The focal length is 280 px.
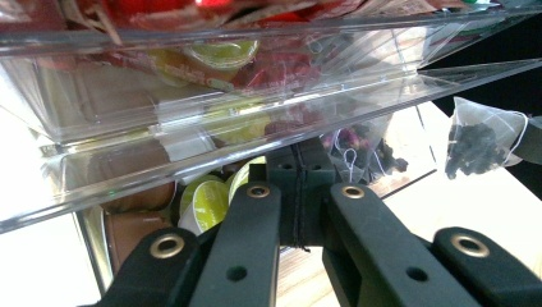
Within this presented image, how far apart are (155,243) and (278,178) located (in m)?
0.039

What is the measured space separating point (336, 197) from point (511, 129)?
0.164 meters

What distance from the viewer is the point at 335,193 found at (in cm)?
7.6

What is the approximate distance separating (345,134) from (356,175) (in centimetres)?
3.7

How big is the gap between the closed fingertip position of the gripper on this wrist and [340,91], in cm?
9.2

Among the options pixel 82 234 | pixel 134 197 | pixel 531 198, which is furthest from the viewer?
pixel 531 198

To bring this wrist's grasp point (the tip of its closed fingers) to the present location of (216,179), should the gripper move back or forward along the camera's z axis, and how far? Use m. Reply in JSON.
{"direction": "forward", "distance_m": 0.079}

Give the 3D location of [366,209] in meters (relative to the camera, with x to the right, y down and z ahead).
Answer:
(0.024, 0.014, 0.070)

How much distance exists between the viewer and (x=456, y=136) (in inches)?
7.02

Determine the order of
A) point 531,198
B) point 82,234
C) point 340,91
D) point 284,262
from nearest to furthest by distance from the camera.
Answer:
point 82,234
point 340,91
point 284,262
point 531,198

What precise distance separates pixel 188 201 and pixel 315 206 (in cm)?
11.8

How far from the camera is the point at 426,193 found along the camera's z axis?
324mm

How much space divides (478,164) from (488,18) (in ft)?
0.281

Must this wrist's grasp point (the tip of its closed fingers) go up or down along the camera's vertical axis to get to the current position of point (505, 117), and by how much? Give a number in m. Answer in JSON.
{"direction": "up", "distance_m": 0.025}

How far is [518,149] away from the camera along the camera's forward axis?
0.167m

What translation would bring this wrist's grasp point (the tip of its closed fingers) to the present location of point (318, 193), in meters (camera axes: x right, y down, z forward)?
(0.005, 0.010, -0.028)

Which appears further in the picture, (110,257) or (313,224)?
(110,257)

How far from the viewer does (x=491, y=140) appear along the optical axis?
17.1 centimetres

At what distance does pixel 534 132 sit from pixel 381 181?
0.107m

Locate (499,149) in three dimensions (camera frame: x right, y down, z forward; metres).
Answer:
(0.141, -0.003, 0.170)

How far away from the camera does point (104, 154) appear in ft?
0.323

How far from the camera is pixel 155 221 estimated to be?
0.497 ft

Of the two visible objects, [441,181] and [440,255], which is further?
[441,181]

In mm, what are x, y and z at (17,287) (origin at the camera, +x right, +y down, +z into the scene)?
(-171, 90, 186)

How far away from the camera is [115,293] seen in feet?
0.162

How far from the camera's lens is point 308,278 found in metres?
0.235

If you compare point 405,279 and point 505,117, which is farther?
point 505,117
